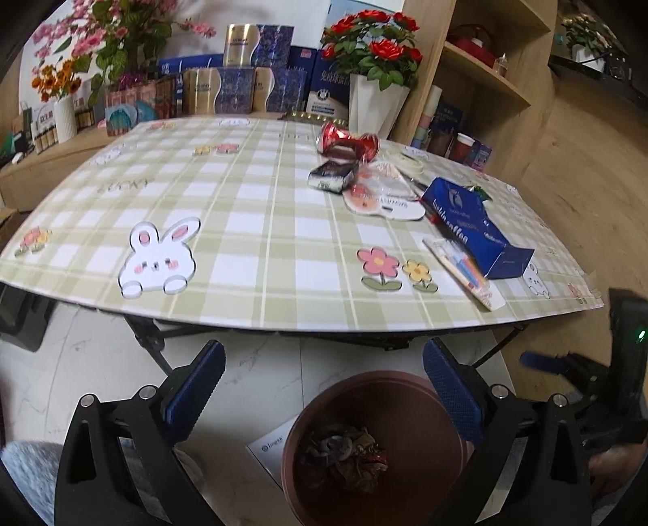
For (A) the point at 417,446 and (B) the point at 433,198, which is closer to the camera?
(B) the point at 433,198

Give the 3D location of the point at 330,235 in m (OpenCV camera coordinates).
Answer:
(0.008, -0.033, 0.240)

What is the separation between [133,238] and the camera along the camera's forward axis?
0.607 feet

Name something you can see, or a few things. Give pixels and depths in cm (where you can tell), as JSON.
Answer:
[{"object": "small dark box", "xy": [332, 176], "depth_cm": 28.5}, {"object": "desk", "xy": [243, 227], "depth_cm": 22.4}, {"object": "crushed red can", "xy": [348, 140], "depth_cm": 35.4}, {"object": "blue carton", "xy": [476, 227]}, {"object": "brown bin", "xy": [375, 441], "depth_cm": 42.4}]

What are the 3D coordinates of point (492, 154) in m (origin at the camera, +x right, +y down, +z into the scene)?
(0.662, -0.447, 0.728)

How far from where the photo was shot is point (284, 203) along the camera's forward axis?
265 mm

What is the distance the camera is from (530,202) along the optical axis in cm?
66.2

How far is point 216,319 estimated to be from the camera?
6.05 inches

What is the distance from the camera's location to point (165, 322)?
146mm

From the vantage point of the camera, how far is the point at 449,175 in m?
0.510

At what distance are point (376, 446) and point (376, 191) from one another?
490 millimetres

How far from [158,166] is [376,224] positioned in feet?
1.043

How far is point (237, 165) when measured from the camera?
31.5 cm

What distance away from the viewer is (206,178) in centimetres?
27.8

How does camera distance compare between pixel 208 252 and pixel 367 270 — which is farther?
pixel 367 270

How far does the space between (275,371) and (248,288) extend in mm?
512

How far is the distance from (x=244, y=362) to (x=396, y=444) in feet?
1.415

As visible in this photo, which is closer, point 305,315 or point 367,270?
point 305,315
